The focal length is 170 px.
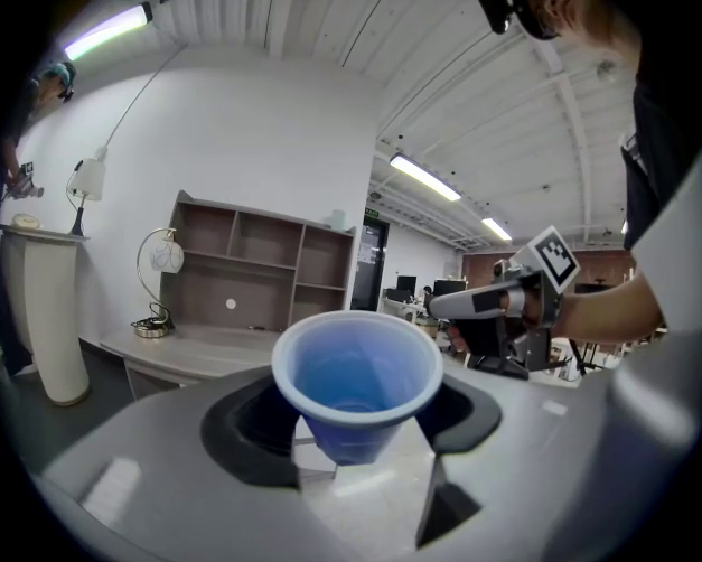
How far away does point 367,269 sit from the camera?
3.668 m

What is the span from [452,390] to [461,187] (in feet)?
10.736

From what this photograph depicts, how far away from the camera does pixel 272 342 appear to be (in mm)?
681

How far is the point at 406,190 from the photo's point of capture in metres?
2.744

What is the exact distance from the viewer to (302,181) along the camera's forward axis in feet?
2.753

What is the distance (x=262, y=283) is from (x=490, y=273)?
5389mm

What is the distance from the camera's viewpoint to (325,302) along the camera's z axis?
3.027 feet

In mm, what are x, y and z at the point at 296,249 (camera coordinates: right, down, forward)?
(-286, -167, 849)

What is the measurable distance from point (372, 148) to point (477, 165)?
1.841 metres

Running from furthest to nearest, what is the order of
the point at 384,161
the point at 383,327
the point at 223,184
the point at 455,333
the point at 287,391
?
1. the point at 384,161
2. the point at 223,184
3. the point at 455,333
4. the point at 383,327
5. the point at 287,391

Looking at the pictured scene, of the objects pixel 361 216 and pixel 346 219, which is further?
pixel 361 216

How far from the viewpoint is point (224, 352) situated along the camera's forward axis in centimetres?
49.0

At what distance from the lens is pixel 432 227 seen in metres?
4.021

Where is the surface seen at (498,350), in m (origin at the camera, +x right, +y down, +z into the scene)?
(0.192, 0.090, 0.169)

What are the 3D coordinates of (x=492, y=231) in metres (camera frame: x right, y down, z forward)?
(3.476, -1.239, 3.380)

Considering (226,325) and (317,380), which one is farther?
(226,325)

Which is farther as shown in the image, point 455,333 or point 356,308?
point 356,308

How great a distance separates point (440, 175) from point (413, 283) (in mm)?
1991

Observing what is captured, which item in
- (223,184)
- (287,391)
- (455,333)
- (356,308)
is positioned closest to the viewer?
(287,391)

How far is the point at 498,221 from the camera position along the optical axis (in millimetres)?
2895

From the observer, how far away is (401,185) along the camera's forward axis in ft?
8.661

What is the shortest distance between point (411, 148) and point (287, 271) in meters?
2.234

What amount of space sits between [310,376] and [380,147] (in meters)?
2.435
